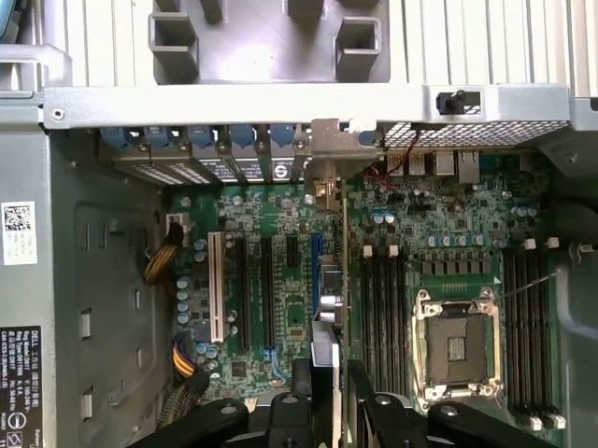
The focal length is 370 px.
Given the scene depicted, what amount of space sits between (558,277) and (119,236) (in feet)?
1.138

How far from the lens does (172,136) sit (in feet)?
0.612

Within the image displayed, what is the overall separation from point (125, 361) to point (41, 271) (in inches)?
3.65

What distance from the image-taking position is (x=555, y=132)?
238 millimetres

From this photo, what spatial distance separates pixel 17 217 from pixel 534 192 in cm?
36.3

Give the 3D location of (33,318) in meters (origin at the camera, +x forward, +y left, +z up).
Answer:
(0.149, 0.109, -0.037)

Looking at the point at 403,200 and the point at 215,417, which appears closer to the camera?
the point at 215,417

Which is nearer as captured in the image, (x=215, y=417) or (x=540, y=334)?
(x=215, y=417)

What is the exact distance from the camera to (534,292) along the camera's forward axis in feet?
1.022

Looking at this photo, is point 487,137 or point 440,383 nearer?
point 487,137

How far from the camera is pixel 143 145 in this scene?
0.188 m

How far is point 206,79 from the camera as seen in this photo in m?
0.318

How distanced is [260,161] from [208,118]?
6.8 centimetres

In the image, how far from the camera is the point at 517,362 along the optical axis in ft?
1.022

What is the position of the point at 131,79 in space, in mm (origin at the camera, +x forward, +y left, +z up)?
(326, 149, 133)

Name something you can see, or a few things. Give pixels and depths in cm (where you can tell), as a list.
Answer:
- blue slot latches (241, 139): 18.4 cm
- CPU socket (455, 346): 30.9 cm
- gpu (343, 281)

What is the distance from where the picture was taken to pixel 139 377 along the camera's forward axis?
238mm

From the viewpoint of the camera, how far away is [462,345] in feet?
1.014
